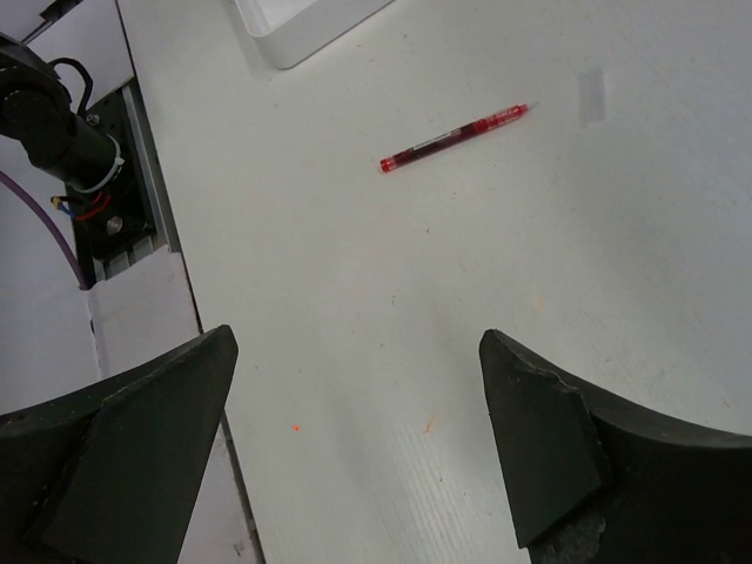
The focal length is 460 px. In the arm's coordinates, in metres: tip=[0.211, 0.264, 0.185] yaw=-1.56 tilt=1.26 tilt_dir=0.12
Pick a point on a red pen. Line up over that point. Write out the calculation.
Red pen: pixel (515, 112)
Spot straight below the gripper: (450, 399)
Error right in the picture ~ 0.061 m
Error up in the picture ~ 0.202 m
Picture right, in the arm's axes = (cos(yaw), sin(yaw)) = (cos(-1.56), sin(-1.56)) = (0.011, -1.000)
Picture up, in the arm's axes = (-sin(yaw), cos(yaw)) = (1.000, 0.011)
Move = error right * picture right + error up * picture up = 0.061 * (0.011, -1.000) + 0.202 * (1.000, 0.011) = (0.203, -0.059) m
Target = tip + move = (0.211, 0.264) + (0.203, -0.059) = (0.414, 0.205) m
Length of the move = sqrt(0.203**2 + (-0.059)**2) = 0.211 m
Lined up before the move (within 0.02 m)? 0.211 >= 0.02, so no
